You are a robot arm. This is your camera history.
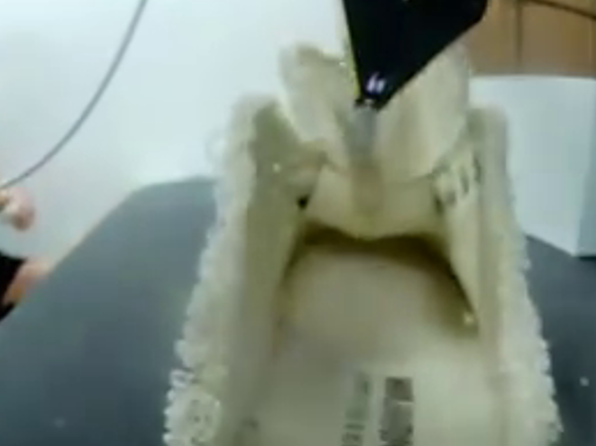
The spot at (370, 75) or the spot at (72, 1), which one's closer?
the spot at (370, 75)
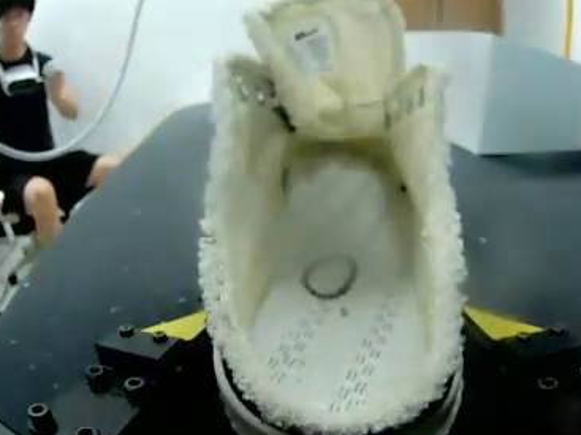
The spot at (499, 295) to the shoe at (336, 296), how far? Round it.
0.08 meters
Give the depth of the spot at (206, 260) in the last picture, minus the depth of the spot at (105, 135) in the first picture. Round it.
-1.41 meters
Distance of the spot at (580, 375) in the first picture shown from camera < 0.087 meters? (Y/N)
N
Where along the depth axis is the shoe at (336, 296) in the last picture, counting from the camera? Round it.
0.13 meters
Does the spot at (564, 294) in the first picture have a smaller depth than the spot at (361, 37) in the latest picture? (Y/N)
N
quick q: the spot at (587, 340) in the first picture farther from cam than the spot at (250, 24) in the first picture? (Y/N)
N
